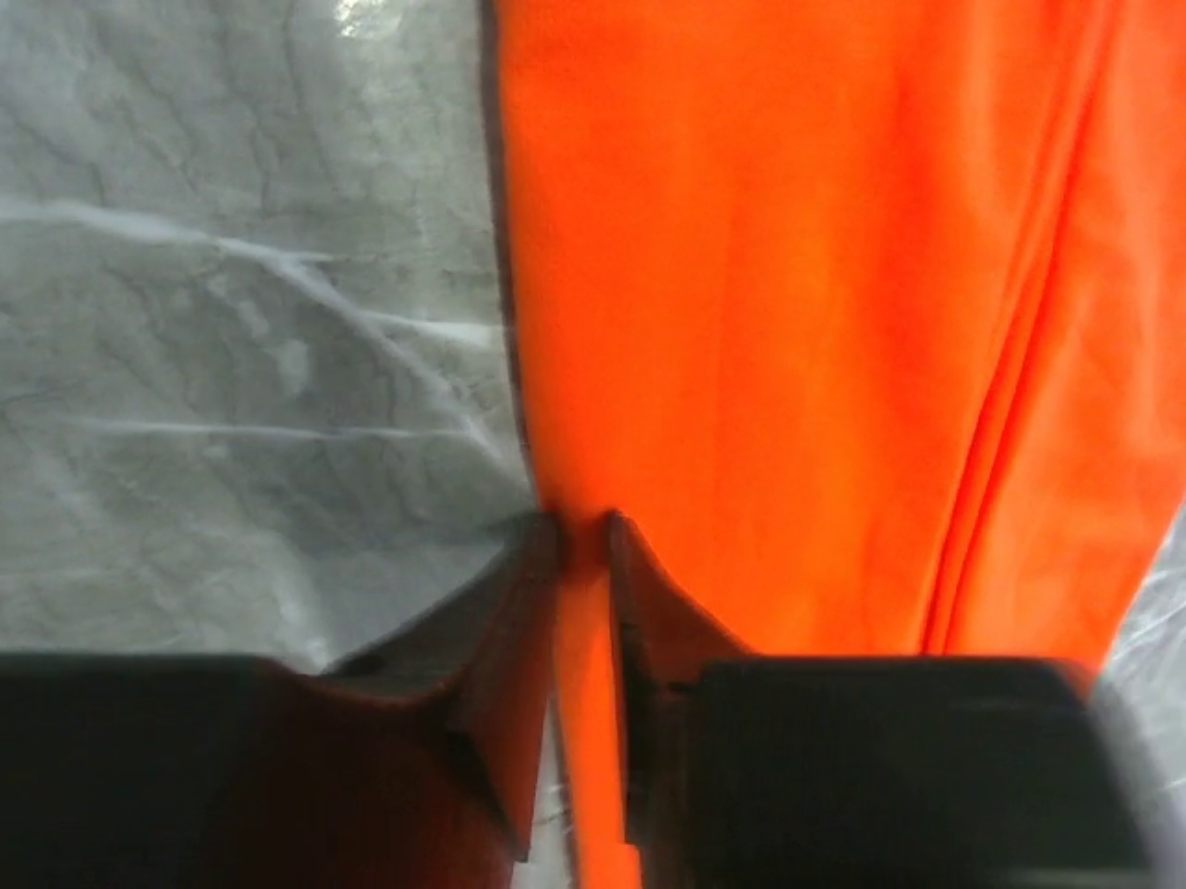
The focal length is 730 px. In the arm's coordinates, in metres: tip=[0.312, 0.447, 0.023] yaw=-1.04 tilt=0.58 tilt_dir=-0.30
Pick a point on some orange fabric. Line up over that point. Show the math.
Orange fabric: at (849, 250)
Where the gripper would land: (580, 530)
Error right in the image ≈ 0.060 m
Error up in the image ≈ 0.051 m
Image right, in the arm's axes = (cos(yaw), sin(yaw)) = (cos(-1.04), sin(-1.04)) = (0.506, -0.862)
Image up, in the arm's axes = (-sin(yaw), cos(yaw)) = (0.862, 0.506)
Move = error right × image right + error up × image up = 0.060 × (0.506, -0.862) + 0.051 × (0.862, 0.506) = (0.074, -0.026) m
New position = tip + move = (0.312, 0.447) + (0.074, -0.026) = (0.386, 0.421) m
Length of the move = √(0.074² + (-0.026)²) = 0.078 m
Lined up to begin with (within 0.02 m)? 0.078 ≥ 0.02, so no
